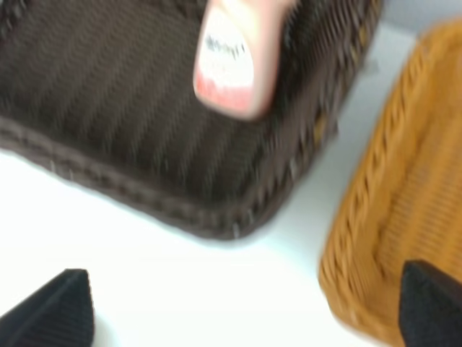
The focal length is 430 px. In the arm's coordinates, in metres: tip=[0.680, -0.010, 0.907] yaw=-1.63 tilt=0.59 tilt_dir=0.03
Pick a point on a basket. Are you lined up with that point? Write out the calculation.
Basket: pixel (400, 215)
Spot straight below the gripper: (252, 274)
Error right in the image ~ 0.098 m
Error up in the image ~ 0.038 m
Image right, in the arm's axes = (cos(yaw), sin(yaw)) = (cos(-1.63), sin(-1.63)) = (-0.059, -0.998)
Image up, in the arm's axes = (-sin(yaw), cos(yaw)) = (0.998, -0.059)
Move = error right * image right + error up * image up = 0.098 * (-0.059, -0.998) + 0.038 * (0.998, -0.059) = (0.032, -0.100) m
New position = tip + move = (0.680, -0.010) + (0.032, -0.100) = (0.712, -0.110) m
Length of the move = sqrt(0.032**2 + (-0.100)**2) = 0.105 m
Lined up (within 0.02 m)? 0.105 >= 0.02, so no
